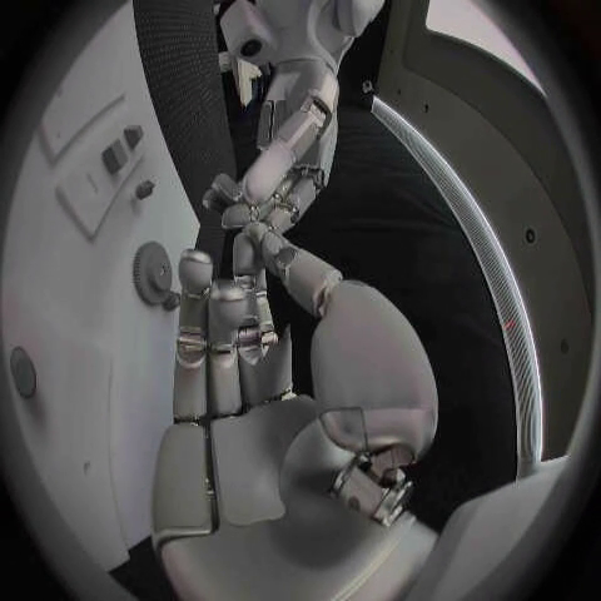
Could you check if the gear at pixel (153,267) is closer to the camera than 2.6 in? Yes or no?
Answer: no
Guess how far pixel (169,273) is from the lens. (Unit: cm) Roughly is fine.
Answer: around 18 cm
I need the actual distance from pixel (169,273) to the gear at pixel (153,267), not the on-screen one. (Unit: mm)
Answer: around 29 mm
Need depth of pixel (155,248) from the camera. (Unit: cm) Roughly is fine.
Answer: around 15 cm
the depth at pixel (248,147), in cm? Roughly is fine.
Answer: around 122 cm
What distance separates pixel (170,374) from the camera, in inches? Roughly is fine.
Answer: around 7 in
